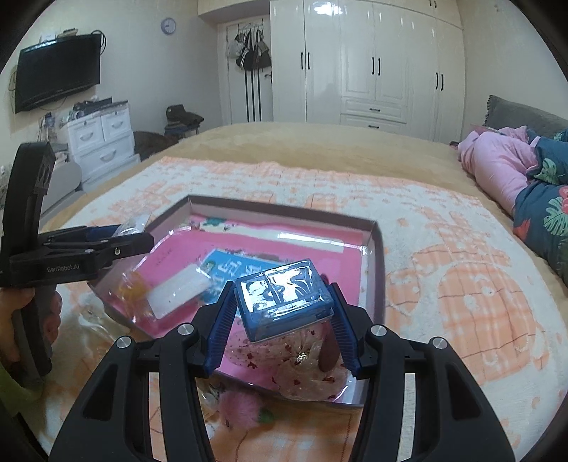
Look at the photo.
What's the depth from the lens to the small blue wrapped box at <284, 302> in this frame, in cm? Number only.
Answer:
9.4
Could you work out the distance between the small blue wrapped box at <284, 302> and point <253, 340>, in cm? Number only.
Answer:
2.3
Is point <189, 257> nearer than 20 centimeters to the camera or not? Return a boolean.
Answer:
false
